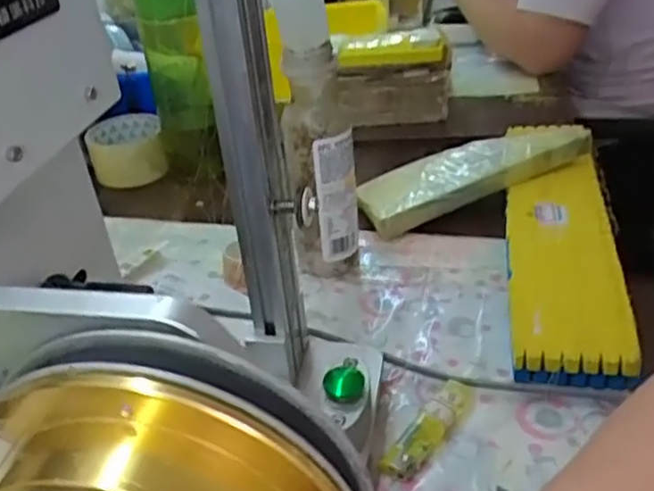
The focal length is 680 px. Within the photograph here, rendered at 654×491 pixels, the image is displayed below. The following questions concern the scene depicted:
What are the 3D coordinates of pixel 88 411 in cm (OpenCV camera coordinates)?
(-6.2, 4.3, 17.5)

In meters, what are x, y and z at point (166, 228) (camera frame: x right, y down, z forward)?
(-0.150, -0.016, 0.635)

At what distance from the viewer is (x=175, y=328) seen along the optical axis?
0.184 metres

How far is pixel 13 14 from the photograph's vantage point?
28.3cm

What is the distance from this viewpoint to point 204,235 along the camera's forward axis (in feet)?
2.029

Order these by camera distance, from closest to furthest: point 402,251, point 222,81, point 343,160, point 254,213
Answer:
point 222,81 < point 254,213 < point 343,160 < point 402,251

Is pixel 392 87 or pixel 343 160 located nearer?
pixel 343 160

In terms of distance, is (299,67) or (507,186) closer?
(299,67)

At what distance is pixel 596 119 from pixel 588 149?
0.997 feet

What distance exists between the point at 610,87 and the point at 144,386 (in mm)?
870

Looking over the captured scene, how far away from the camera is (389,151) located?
2.469ft

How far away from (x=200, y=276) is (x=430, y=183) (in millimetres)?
215

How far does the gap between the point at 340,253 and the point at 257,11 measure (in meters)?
0.248

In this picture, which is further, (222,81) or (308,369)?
(308,369)

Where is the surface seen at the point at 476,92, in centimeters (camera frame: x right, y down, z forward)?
(18.7, -19.2, 85.3)

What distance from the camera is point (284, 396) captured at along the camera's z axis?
18.4 cm

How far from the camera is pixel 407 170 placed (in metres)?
0.626

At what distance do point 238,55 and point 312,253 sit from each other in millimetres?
247

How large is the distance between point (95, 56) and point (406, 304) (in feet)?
0.916

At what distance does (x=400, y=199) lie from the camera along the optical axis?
59.3 cm

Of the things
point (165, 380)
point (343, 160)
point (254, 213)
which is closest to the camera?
point (165, 380)

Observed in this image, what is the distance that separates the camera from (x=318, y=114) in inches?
18.94

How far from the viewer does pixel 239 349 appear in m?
0.402
